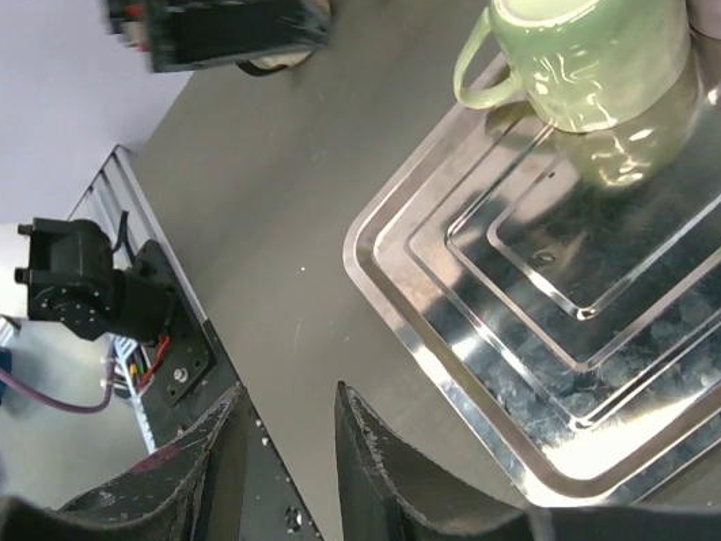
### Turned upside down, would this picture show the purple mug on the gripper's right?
no

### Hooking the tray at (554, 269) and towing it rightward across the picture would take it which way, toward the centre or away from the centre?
away from the centre

